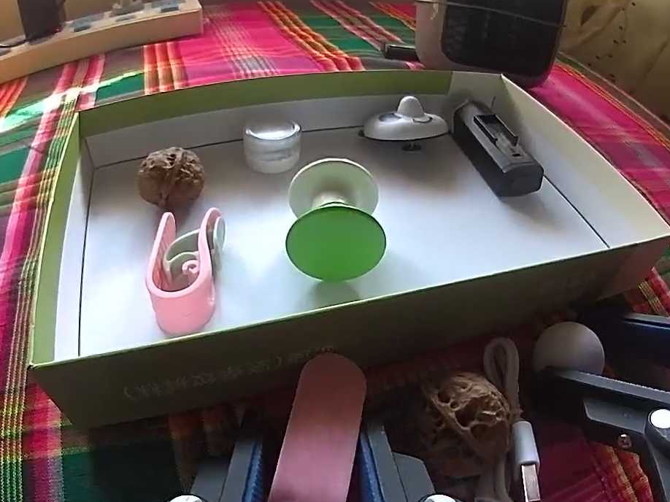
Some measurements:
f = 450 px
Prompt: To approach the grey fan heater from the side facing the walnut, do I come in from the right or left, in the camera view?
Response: left

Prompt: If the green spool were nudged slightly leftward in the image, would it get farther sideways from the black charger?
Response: no

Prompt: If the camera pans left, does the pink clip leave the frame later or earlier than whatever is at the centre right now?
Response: later

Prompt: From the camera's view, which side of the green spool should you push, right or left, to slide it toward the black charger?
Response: right

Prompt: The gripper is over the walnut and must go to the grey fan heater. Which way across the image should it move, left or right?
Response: right

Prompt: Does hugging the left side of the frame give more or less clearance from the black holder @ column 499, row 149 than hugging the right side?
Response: more

